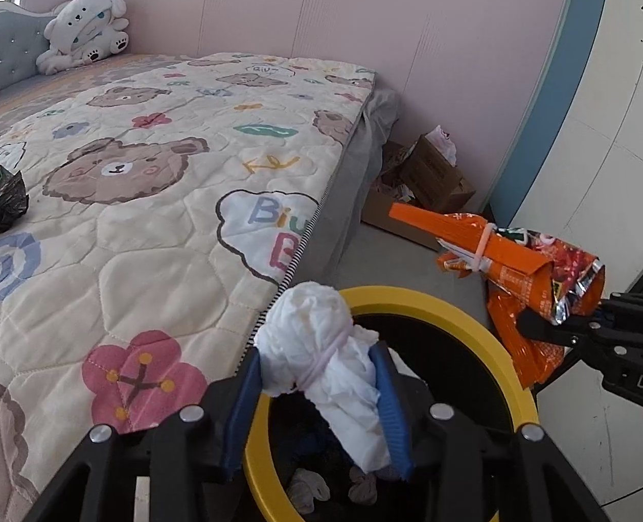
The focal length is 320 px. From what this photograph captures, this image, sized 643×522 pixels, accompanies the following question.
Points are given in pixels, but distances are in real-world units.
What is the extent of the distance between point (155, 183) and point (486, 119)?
1519 mm

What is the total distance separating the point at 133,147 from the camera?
38.8cm

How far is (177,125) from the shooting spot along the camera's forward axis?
477 mm

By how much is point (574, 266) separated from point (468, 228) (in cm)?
7.0

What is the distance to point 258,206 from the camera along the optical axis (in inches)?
12.78

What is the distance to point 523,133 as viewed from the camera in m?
1.21

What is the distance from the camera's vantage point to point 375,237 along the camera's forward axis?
1.35 m

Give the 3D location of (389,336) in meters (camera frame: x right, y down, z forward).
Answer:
(0.073, 0.080, 0.325)

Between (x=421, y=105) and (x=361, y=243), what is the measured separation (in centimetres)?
77.2

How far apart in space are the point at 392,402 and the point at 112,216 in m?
0.31

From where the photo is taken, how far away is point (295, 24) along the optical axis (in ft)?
4.17

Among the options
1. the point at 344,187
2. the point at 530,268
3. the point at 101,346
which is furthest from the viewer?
the point at 344,187

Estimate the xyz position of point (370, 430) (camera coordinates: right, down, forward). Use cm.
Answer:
(1.7, 5.8, 9.6)

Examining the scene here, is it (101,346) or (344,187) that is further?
(344,187)

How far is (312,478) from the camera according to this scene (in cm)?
32.9

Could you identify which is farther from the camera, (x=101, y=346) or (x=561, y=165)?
(x=561, y=165)

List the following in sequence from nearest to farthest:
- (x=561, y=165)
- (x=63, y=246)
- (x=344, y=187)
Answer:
(x=63, y=246) < (x=344, y=187) < (x=561, y=165)

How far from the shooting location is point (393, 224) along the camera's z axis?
136.7cm

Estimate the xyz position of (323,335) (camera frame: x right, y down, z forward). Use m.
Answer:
(0.001, 0.027, 0.110)

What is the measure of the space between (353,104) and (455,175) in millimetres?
599

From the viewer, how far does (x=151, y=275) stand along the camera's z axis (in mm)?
226

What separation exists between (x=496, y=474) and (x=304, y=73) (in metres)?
1.34

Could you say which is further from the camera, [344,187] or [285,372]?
[344,187]
